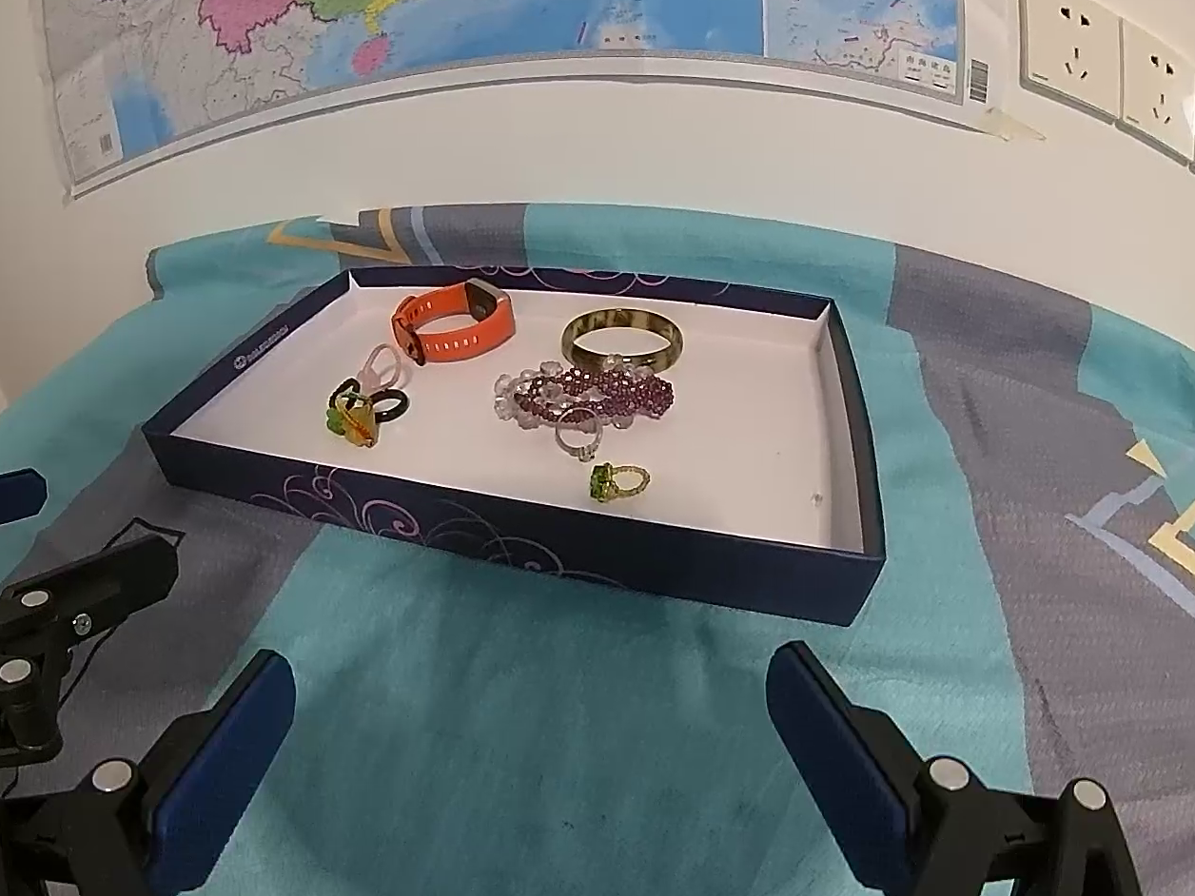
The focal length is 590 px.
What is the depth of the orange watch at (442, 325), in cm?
30.7
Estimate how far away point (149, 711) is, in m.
0.154
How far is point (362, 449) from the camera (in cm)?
24.7
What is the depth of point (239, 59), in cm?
35.4
